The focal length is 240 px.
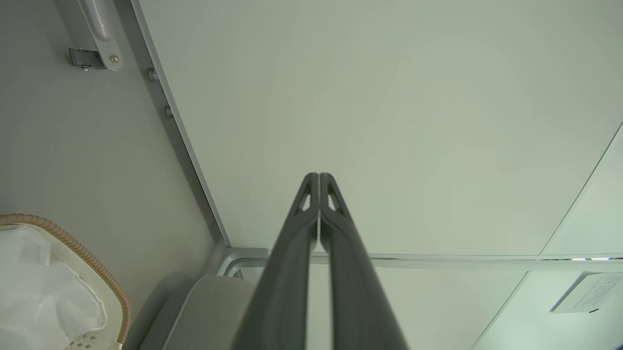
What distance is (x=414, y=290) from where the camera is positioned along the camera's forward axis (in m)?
0.932

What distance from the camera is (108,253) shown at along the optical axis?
495mm

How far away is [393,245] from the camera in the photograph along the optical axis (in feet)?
2.693

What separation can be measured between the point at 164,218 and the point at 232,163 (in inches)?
9.85

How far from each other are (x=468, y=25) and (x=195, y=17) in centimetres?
55.5

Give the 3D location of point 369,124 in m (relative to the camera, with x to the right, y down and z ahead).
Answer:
(0.140, -0.104, 0.585)

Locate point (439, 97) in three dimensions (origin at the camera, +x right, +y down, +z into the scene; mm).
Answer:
(282, -153, 526)

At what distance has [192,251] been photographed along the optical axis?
0.795m

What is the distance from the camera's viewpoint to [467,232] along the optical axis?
29.15 inches

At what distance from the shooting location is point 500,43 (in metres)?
0.453

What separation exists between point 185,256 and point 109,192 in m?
0.347

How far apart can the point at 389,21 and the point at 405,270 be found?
809 millimetres

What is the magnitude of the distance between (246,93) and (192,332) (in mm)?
585

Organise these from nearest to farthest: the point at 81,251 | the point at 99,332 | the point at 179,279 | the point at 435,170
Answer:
the point at 81,251, the point at 99,332, the point at 435,170, the point at 179,279

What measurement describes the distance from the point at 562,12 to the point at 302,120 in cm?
55.6

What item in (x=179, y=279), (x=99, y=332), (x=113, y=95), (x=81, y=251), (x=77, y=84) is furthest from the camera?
(x=179, y=279)

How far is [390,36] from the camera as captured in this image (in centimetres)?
47.7

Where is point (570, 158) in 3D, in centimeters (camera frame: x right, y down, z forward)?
(64.0, -1.8, 55.8)

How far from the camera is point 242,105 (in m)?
0.593

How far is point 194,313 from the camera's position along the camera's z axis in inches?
22.59

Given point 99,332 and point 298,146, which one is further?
point 298,146

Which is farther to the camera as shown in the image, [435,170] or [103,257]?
[435,170]

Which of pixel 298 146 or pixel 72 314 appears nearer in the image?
pixel 72 314
